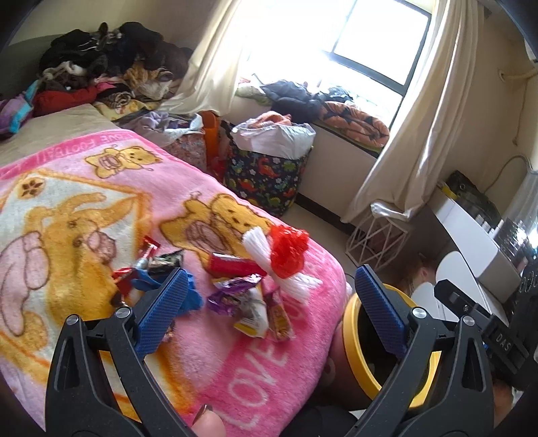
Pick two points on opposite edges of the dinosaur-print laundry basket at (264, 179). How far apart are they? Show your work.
Real size ~ 49.5 cm
Opposite edges: (227, 164), (299, 182)
Size in pixels = sqrt((299 - 227)**2 + (182 - 164)**2) = 74 px
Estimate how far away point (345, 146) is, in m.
1.370
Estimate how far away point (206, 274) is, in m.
0.293
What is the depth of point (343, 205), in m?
1.534
